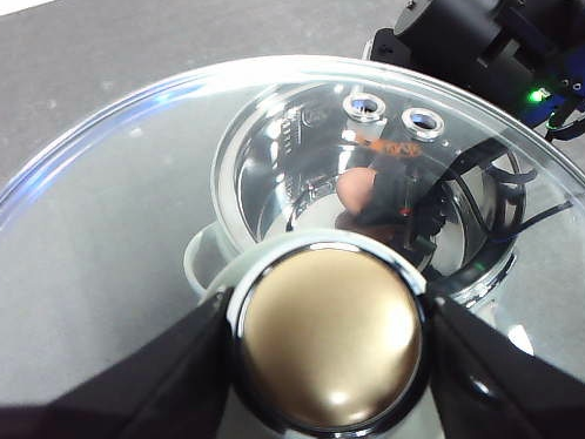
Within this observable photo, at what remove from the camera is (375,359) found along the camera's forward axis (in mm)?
104

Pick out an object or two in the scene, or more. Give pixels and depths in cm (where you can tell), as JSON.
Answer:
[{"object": "egg", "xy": [355, 191]}, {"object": "lid", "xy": [85, 255], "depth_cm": 49.5}, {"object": "open pot", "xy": [261, 166]}]

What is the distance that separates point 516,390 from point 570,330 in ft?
1.447

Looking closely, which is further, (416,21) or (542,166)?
(416,21)

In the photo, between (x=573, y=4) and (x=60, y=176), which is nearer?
(x=60, y=176)

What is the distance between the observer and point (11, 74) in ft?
2.217

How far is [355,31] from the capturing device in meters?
0.695

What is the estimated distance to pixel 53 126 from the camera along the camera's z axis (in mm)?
625

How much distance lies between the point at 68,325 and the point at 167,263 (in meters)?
0.103

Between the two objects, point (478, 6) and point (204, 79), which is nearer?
point (204, 79)

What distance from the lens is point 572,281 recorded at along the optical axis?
0.475m

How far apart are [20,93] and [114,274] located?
1.003ft

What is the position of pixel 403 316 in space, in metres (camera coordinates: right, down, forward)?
(0.023, 0.020, 0.109)

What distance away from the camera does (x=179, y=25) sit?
2.355 ft

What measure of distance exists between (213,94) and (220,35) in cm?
54.7

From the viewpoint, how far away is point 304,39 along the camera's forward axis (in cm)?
69.0

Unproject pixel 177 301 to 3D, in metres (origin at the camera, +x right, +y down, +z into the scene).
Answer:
(-0.103, 0.073, 0.494)

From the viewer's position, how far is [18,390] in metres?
0.480
